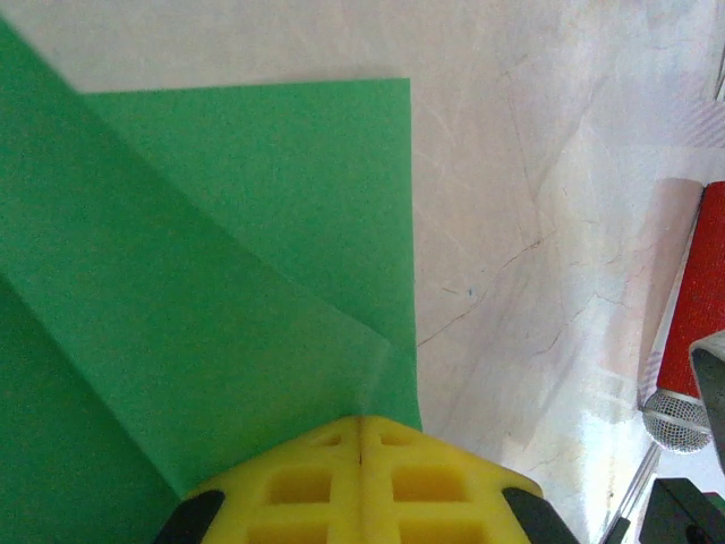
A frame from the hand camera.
**How far from the spot at pixel 540,235 is the spot at pixel 659,102? Measure in cm. Digits only.**
14.1

**i need the depth for the spot at pixel 339,26
Measure in cm. Digits only.**
7.1

**Need depth of the spot at pixel 701,249 from the camera. Measure in cm. Digits only.**
37.8

**More than 30 cm between the camera and the spot at pixel 530,219? Write 1 for yes and 0 for no.**
0

**what is distance of the spot at pixel 659,102 to the camera
Measure in cm. Digits only.**
22.3

